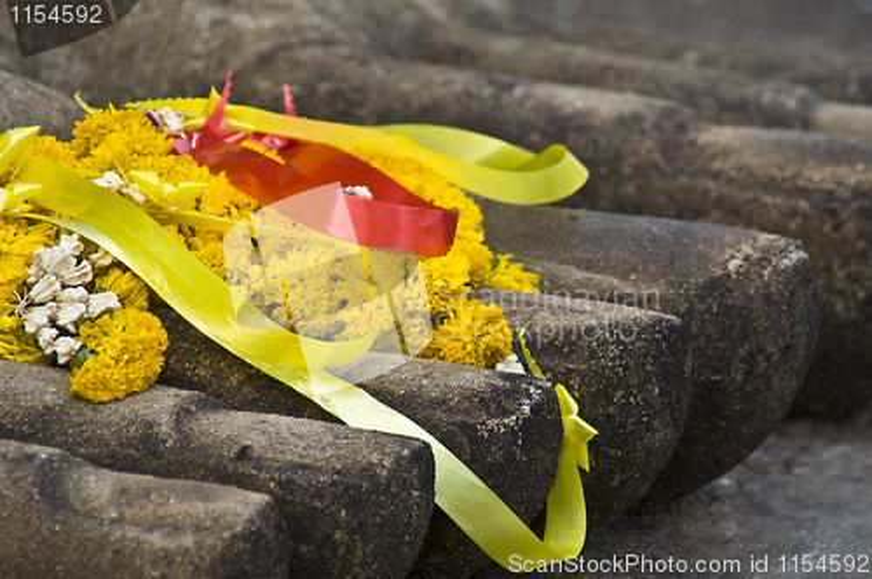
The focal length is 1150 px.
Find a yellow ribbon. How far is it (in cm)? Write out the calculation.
Pixel: (435, 150)
Edge pixels: (131, 105), (581, 182)
Size in pixels = sqrt((581 - 131)**2 + (182 - 105)**2) = 457 px
Actual size ~ 25.7 cm
Depth = focal length * actual size / size in pixels = 1150 * 25.7 / 457 = 64.7 cm
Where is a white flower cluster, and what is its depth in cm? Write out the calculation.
Pixel: (63, 297)
Edge pixels: (49, 354), (75, 236)
Size in pixels = sqrt((75 - 49)**2 + (354 - 236)**2) = 121 px
Actual size ~ 5.4 cm
Depth = focal length * actual size / size in pixels = 1150 * 5.4 / 121 = 51.3 cm
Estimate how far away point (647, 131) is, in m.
0.766
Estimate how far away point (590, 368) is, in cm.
55.0
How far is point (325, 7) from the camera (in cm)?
90.5
